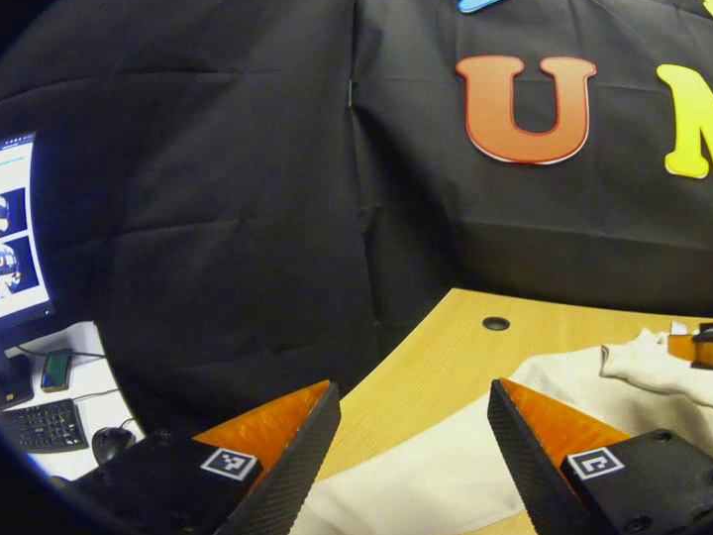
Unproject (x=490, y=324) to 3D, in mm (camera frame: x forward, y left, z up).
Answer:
(554, -251, -126)

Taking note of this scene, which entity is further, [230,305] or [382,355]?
[382,355]

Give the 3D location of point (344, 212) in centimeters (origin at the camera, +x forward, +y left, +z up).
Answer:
(74.4, 3.2, 14.7)

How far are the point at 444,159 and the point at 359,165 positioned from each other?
0.203m

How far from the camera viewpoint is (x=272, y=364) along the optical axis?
75.6cm

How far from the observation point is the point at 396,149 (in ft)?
2.269

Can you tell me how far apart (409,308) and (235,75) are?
2.592 ft

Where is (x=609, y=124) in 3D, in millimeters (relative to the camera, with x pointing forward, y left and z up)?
(423, -493, 333)

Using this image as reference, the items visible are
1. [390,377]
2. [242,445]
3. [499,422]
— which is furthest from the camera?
[390,377]

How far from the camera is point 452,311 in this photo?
0.621 meters

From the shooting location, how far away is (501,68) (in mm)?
507

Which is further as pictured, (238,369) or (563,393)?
(238,369)

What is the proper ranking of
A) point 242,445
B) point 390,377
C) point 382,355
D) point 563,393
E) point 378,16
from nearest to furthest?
point 242,445 < point 563,393 < point 390,377 < point 378,16 < point 382,355

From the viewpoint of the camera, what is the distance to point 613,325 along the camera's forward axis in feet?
1.527

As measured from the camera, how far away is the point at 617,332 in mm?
438

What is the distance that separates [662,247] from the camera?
0.438 meters

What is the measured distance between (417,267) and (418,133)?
376 mm

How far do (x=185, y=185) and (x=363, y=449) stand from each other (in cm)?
61.3

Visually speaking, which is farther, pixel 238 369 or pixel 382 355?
pixel 382 355

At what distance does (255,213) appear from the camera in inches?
25.87

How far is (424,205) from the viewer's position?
727mm

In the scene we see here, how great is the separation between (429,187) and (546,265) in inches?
13.39

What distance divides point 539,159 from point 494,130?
121mm
